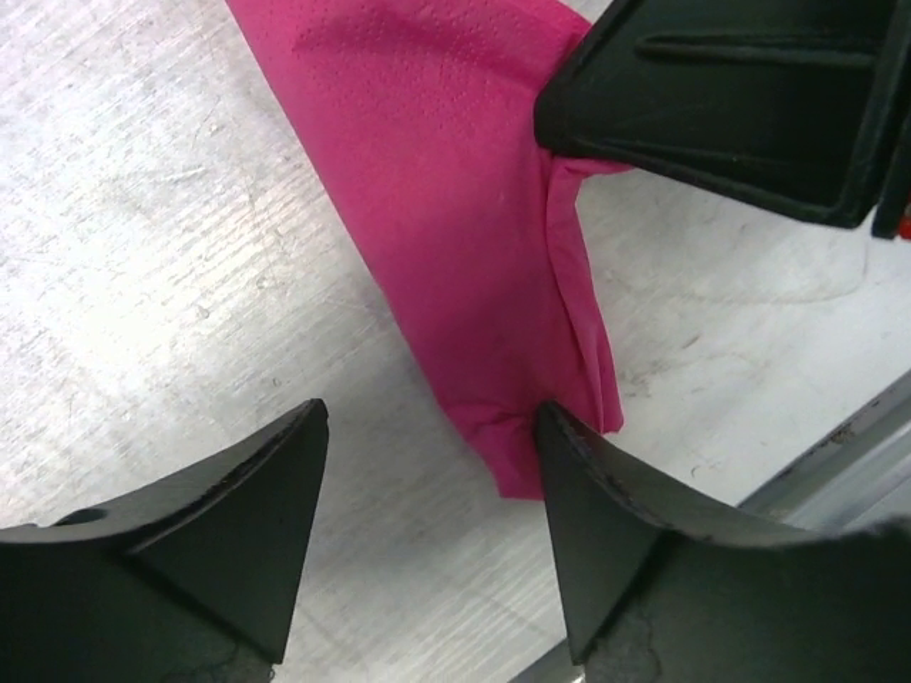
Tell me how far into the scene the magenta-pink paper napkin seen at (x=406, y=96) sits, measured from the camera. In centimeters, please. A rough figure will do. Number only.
14

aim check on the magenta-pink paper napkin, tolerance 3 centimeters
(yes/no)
No

